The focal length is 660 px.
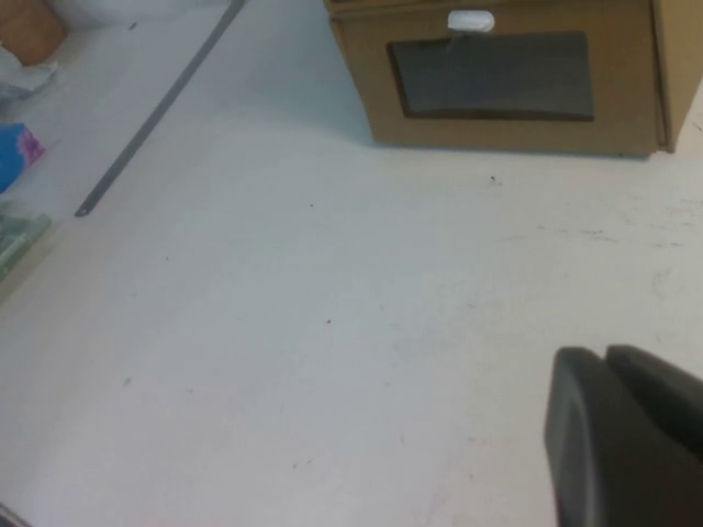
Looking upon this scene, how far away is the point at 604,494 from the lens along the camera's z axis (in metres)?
0.048

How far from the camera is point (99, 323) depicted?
0.665 m

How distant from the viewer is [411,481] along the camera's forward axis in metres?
0.414

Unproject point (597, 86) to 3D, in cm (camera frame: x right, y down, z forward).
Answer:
(18.3, -13.3, 48.1)

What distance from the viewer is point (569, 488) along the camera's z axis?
0.051 metres

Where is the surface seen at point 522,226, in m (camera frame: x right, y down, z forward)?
(0.141, -0.035, 0.522)

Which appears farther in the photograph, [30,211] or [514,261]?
[30,211]

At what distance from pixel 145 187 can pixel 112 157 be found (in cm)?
13.1

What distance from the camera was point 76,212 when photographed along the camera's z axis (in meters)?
0.845

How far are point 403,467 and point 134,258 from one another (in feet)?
1.378

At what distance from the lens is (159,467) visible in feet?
1.656

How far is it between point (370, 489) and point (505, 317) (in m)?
0.152

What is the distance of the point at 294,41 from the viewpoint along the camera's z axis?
932 millimetres

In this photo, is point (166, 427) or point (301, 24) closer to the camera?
point (166, 427)

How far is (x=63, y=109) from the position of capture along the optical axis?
111.8 centimetres

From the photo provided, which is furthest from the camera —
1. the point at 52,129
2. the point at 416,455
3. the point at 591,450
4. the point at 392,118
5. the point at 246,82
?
the point at 52,129

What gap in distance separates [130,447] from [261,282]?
177 millimetres

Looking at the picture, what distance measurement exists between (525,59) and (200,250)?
1.180ft

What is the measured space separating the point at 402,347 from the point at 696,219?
222 millimetres

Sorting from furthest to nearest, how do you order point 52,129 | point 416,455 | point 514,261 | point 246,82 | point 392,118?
point 52,129 > point 246,82 > point 392,118 > point 514,261 > point 416,455

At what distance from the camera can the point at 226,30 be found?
1069mm

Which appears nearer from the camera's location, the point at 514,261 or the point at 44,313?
the point at 514,261

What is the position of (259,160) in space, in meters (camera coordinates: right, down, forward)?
(-0.094, -0.125, 0.754)
